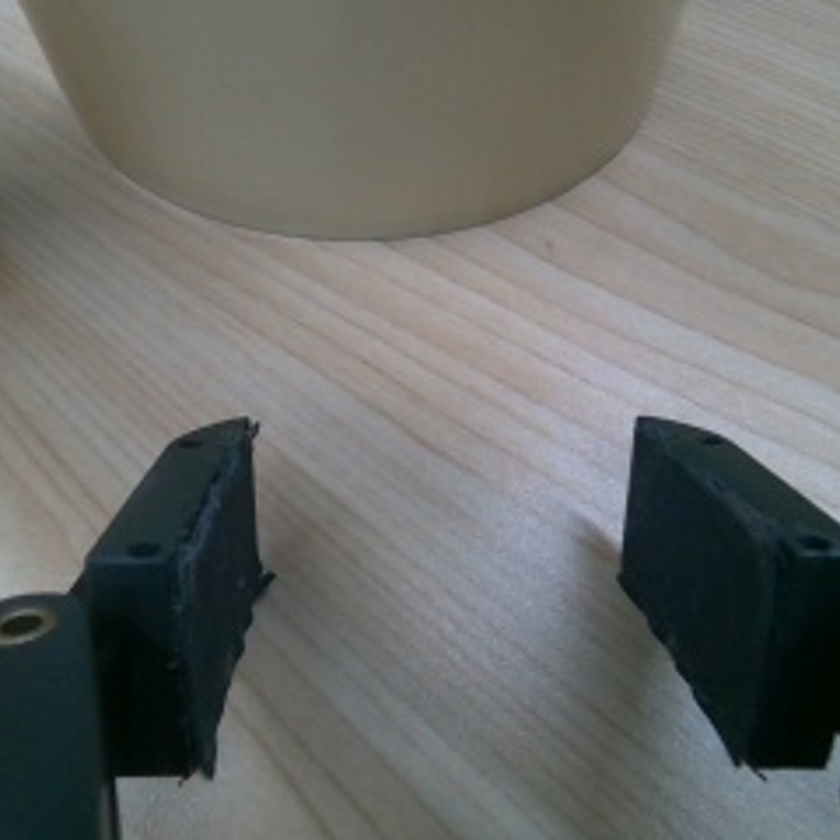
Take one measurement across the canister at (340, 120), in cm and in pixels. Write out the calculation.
Real size ≈ 11.1 cm
Opposite edges: (82, 120), (642, 120)
Apparent size = 642 − 82 = 560 px
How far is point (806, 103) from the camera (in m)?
0.165
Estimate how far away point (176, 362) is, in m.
0.128
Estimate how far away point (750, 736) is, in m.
0.068
